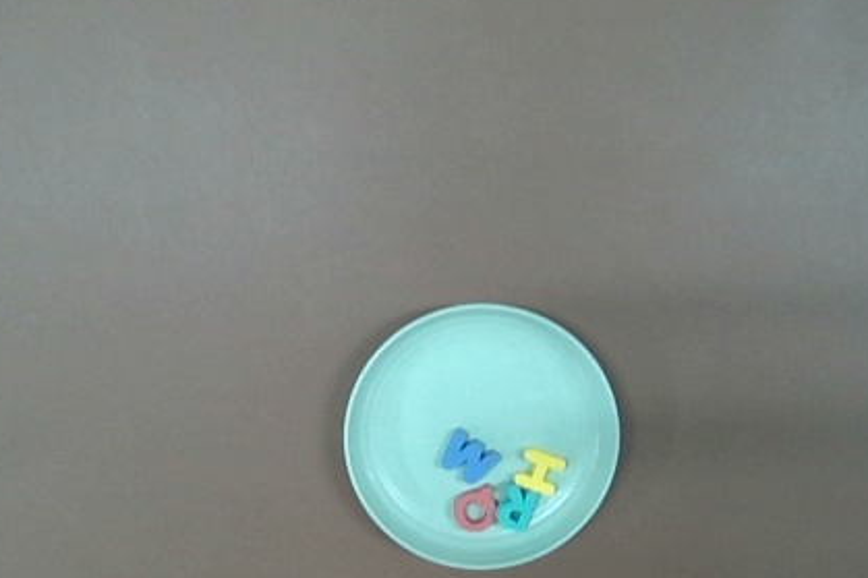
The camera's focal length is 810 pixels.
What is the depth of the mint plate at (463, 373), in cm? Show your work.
Actual size ≈ 20.0 cm
Edges: (344, 419), (617, 454)
Size in pixels = √((617 - 344)² + (454 - 419)²) = 275 px
Depth = focal length × actual size / size in pixels = 810 × 20.0 / 275 = 58.9 cm
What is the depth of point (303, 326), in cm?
59.3
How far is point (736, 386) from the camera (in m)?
0.596
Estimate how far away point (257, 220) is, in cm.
57.7
